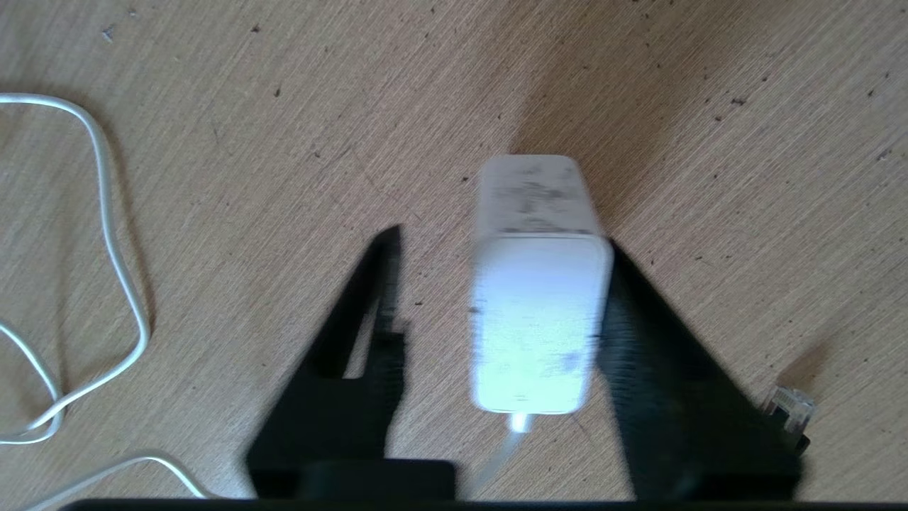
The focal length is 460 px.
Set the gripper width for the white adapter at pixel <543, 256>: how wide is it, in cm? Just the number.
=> 3
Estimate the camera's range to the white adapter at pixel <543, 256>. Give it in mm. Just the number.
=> 97
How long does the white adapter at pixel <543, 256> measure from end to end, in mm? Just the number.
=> 72
